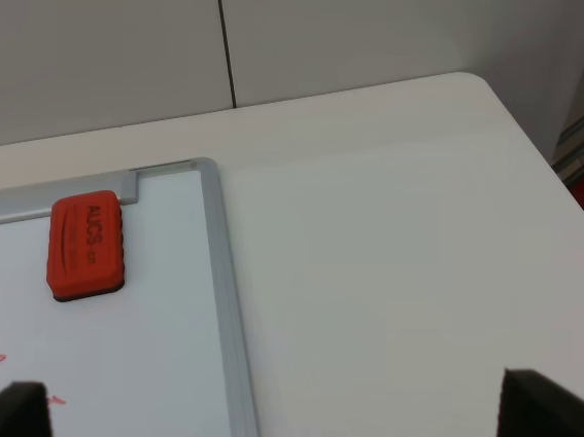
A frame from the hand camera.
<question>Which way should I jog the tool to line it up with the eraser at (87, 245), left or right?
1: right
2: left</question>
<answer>2</answer>
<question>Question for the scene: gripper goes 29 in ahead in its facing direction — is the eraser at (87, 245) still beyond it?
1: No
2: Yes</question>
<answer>1</answer>
